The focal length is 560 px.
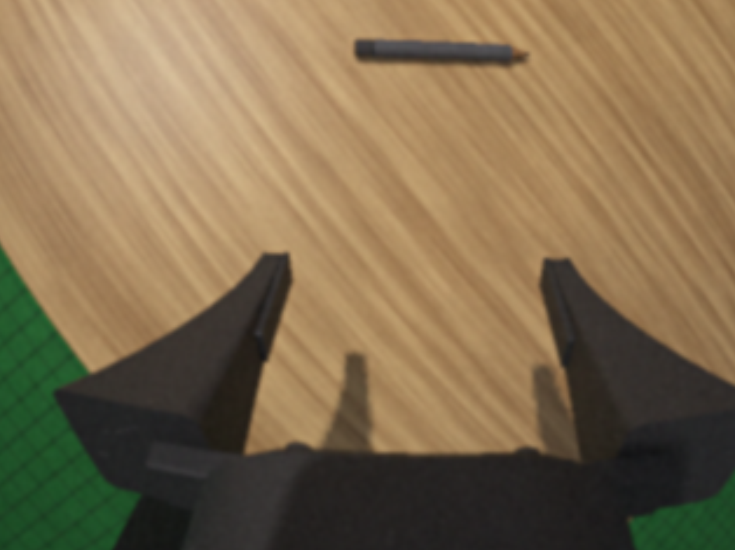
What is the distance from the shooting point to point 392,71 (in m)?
0.249

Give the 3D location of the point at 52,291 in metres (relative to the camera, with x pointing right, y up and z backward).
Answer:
(-0.143, -0.015, -0.230)

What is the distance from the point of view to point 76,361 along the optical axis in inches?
31.98

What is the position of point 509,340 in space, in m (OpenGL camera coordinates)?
(0.067, -0.033, -0.264)

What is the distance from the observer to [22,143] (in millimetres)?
223

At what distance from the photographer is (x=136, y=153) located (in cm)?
23.3

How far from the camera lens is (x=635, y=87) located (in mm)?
271

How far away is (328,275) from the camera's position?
0.249 metres

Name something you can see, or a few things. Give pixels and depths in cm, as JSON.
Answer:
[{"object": "pen", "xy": [434, 50], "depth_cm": 24.3}]

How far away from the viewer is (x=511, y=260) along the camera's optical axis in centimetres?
26.2

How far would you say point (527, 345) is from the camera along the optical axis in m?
0.266
